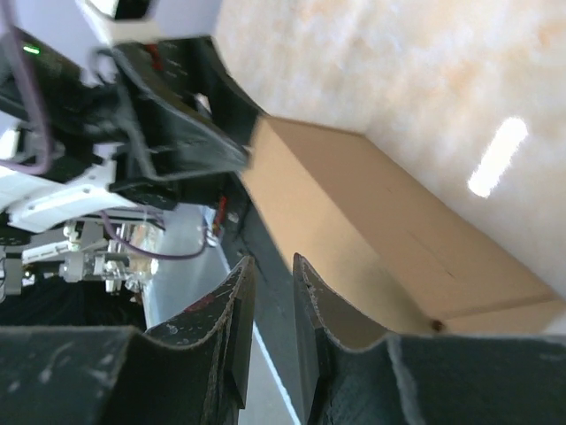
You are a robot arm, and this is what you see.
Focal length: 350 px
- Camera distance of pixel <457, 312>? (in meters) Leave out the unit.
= 0.13
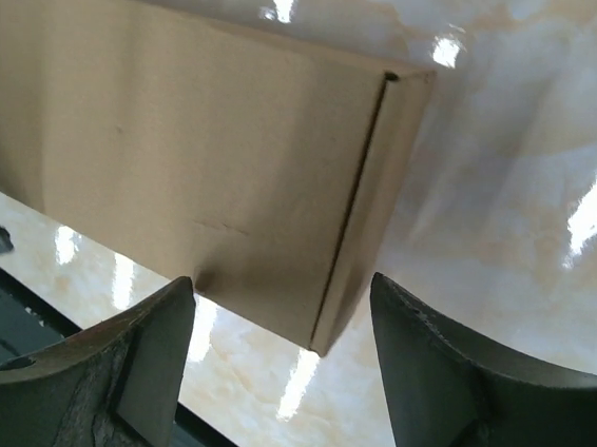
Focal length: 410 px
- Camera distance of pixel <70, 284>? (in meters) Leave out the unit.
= 0.29
